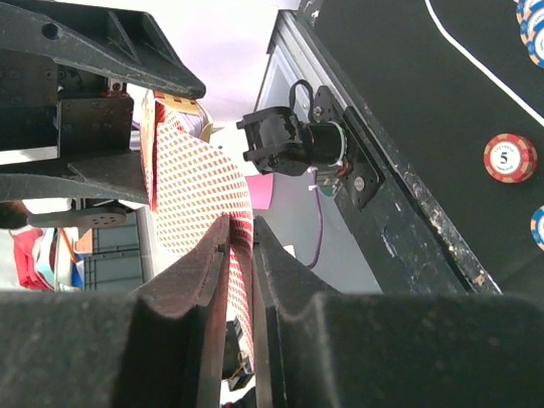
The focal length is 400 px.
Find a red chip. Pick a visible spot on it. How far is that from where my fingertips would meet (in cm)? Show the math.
Where the fingertips would meet: pixel (239, 223), depth ~ 14.9 cm
Red chip: pixel (510, 156), depth ~ 32.0 cm
Ahead = object depth - fingertip depth = 32.0 - 14.9 = 17.1 cm
Right of the fingertips ~ 22.0 cm
Down from the fingertips ~ -3.2 cm
Straight-line distance = sqrt(ahead**2 + right**2 + down**2) = sqrt(17.1**2 + 22.0**2 + (-3.2)**2) = 28.0 cm
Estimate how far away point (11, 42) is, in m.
0.19
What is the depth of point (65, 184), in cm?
23.6
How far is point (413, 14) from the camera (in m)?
0.43
